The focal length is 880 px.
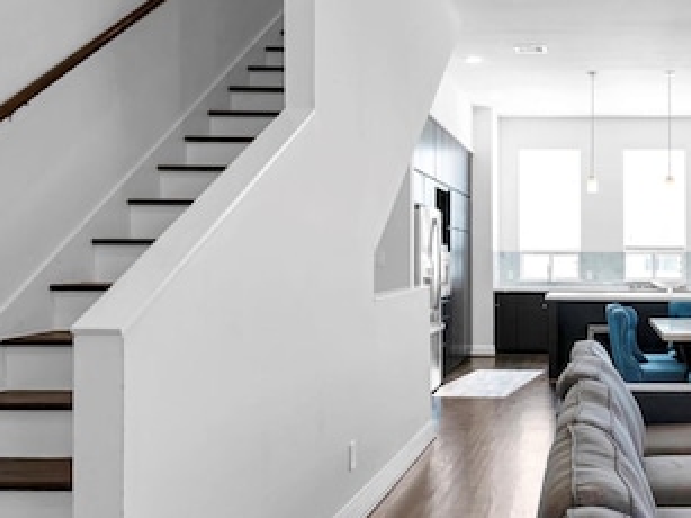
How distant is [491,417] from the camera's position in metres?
6.72

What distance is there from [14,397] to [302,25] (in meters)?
1.80

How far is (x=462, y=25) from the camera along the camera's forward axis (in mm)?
7236

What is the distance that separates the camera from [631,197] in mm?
11531

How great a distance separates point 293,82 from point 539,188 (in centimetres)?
868

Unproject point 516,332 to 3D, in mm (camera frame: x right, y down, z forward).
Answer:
(2239, 955, 11267)

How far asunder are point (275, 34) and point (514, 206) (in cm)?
660

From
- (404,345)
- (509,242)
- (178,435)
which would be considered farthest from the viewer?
(509,242)

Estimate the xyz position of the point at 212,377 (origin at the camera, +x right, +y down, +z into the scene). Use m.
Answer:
(-0.39, 0.35, 2.64)

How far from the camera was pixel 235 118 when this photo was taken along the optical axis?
492 cm

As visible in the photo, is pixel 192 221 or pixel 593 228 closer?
pixel 192 221

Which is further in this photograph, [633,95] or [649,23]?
[633,95]

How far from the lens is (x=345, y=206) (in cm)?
409

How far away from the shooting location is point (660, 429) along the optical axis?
390cm

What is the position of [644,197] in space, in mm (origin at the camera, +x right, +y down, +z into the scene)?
(4010, -832, 11477)

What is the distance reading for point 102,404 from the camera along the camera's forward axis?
2.14 metres

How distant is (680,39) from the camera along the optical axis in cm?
745

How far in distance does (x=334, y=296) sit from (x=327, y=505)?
895 mm

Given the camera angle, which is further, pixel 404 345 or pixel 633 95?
pixel 633 95

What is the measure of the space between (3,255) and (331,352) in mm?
1342

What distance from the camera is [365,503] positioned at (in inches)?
165

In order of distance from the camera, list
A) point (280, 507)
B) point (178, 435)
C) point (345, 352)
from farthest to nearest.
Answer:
point (345, 352), point (280, 507), point (178, 435)

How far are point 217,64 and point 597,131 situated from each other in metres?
7.70
